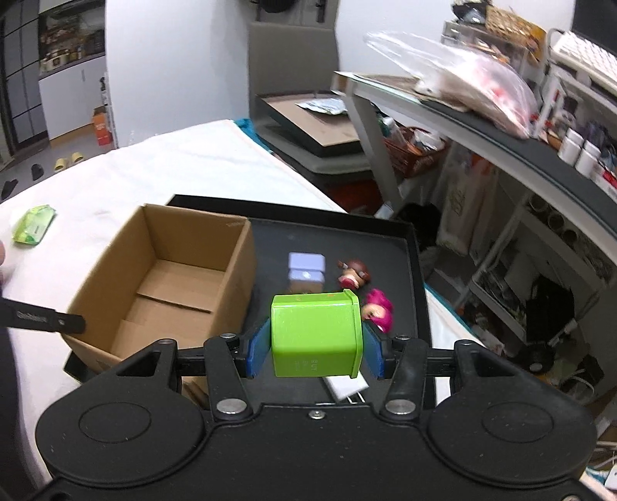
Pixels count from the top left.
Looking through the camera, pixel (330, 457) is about 4cm away.
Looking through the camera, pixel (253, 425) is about 5cm away.
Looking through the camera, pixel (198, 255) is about 36cm away.
